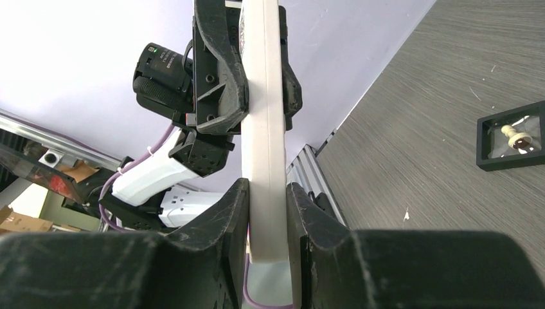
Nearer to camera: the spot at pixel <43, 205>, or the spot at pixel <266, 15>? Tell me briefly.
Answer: The spot at pixel <266, 15>, it seems.
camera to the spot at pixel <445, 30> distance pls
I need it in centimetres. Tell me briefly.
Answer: 51.5 centimetres.
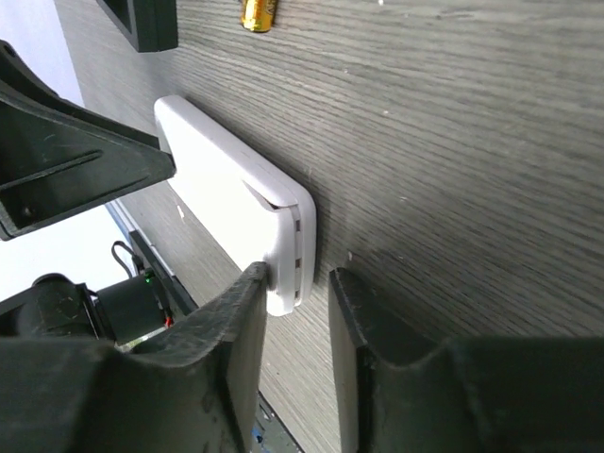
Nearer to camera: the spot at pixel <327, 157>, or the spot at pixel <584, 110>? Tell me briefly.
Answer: The spot at pixel <584, 110>, it seems.
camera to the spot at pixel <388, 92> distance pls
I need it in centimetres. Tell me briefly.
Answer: 10.4 centimetres.
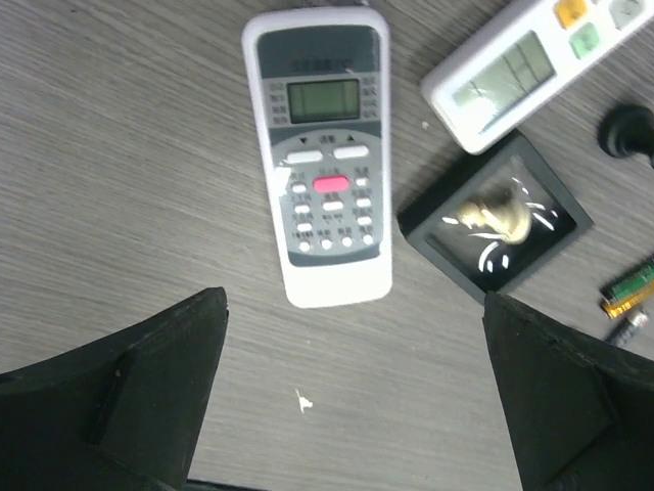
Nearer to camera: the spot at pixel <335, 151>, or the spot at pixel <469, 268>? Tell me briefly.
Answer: The spot at pixel <335, 151>, it seems.
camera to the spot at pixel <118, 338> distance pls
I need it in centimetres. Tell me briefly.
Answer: 10.3 centimetres.
